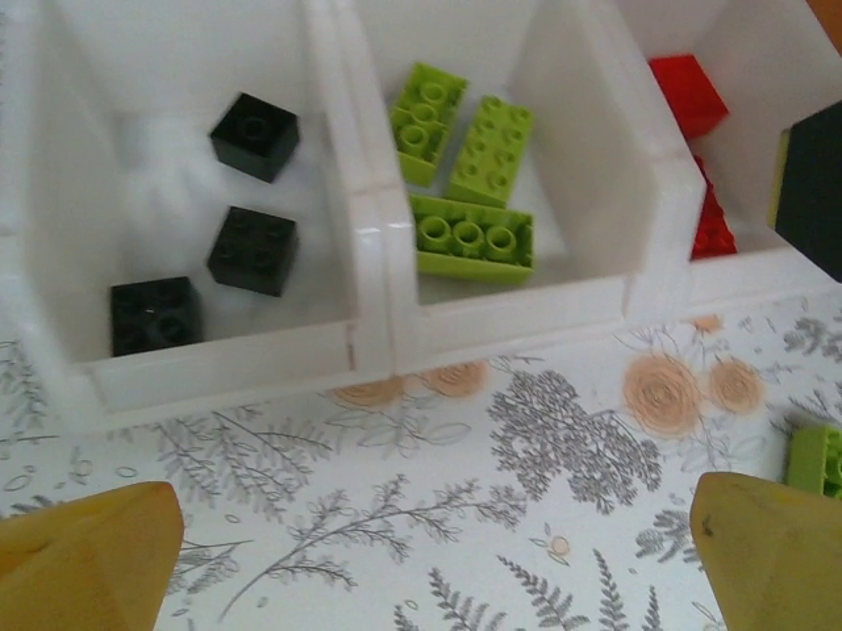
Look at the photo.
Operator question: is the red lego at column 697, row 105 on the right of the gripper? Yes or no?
Yes.
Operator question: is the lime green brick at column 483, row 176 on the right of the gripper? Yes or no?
Yes.
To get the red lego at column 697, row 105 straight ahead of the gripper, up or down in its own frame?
Up.
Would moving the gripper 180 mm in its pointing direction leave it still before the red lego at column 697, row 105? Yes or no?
Yes.
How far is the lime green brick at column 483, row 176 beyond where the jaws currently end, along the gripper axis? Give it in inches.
~7.6 in.
